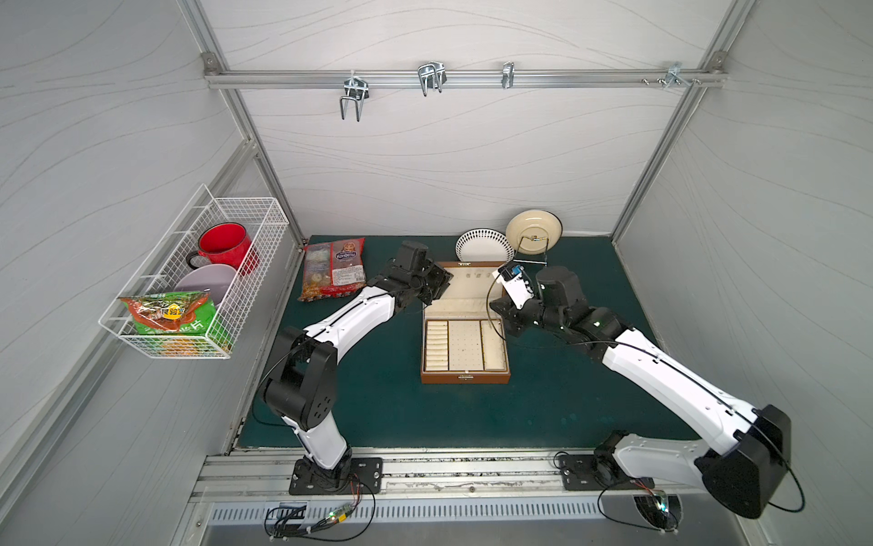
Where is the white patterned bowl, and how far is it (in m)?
(474, 245), 1.203 m
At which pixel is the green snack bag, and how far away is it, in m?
(186, 322), 0.545 m
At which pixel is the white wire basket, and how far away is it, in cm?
(193, 297), 55.8 cm
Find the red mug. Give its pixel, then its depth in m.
(224, 243), 0.663 m
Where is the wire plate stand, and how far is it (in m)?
(514, 259), 1.133 m
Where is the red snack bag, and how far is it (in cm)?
(336, 268), 109.1 cm
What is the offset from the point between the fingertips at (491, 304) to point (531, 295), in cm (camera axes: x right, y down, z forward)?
7.4, -2.6, -7.0
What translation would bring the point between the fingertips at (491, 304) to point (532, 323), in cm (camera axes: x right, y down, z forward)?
6.6, 2.5, -10.9
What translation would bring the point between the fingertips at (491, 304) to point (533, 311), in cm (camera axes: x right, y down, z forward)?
6.7, 0.0, -11.6
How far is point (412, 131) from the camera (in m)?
0.953
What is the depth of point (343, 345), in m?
0.516
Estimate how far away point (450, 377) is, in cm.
85.8
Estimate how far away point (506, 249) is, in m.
1.180
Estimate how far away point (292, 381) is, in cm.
48.5
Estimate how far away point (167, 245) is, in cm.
66.8
